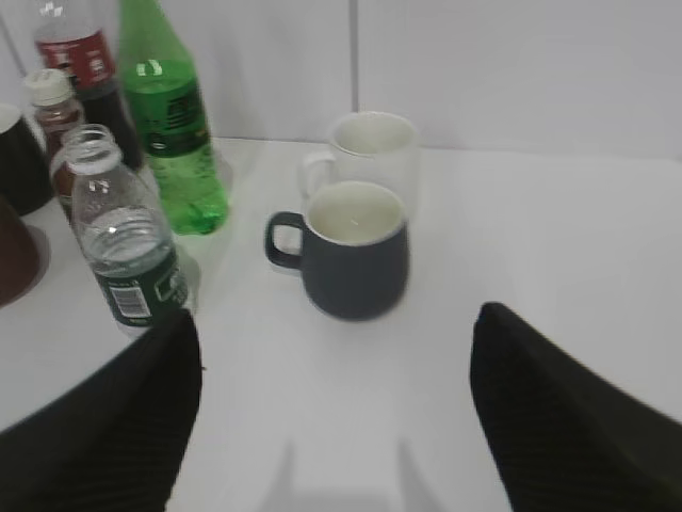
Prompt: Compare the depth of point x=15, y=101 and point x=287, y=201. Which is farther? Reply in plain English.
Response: Point x=15, y=101 is further away.

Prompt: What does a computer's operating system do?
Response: It manages the computer's hardware and lets other programs run on it.

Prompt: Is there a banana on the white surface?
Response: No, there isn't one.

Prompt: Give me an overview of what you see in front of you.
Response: I see a white surface with a dark mug and a white mug near the middle, one behind the other. Several bottles, including a green one and a clear one, stand on the left, with dark round objects at the left edge. Two dark gripper fingers reach in from the bottom corners.

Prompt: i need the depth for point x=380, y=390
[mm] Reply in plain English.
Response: About 365 mm.

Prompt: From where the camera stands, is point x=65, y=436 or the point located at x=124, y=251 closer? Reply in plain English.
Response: Going with point x=65, y=436.

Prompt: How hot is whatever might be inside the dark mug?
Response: I can't tell the temperature of anything in the mug from a photo.

